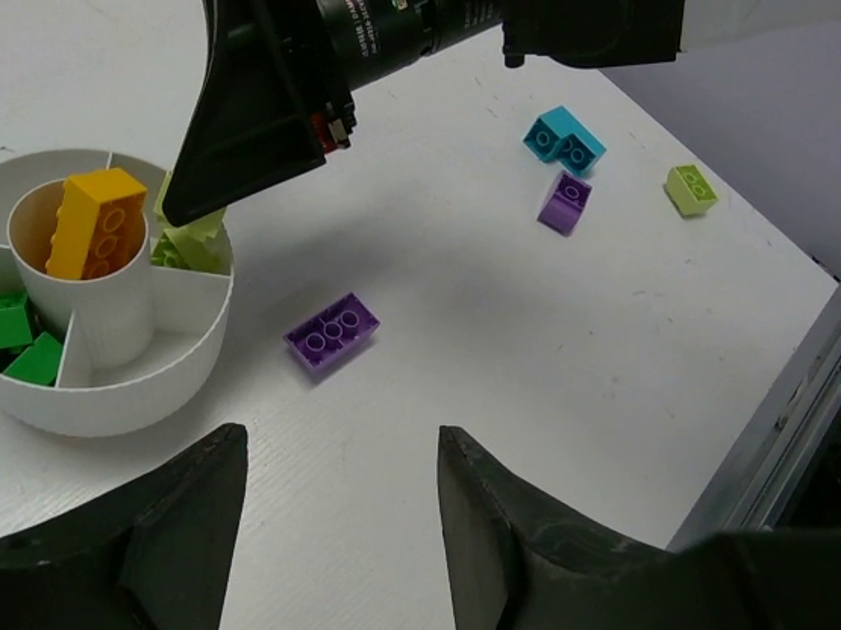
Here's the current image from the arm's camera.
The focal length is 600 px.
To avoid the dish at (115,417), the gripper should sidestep right.
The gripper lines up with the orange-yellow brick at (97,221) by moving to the left.
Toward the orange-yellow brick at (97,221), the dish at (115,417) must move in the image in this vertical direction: up.
